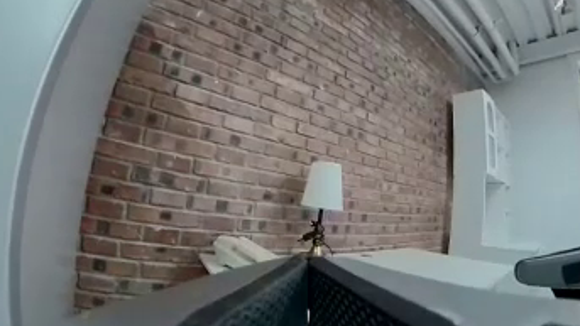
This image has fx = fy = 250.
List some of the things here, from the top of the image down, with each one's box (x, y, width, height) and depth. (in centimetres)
- white cabinet: [450, 90, 62, 168]; 148.0 cm
- white table lamp: [301, 160, 42, 95]; 88.6 cm

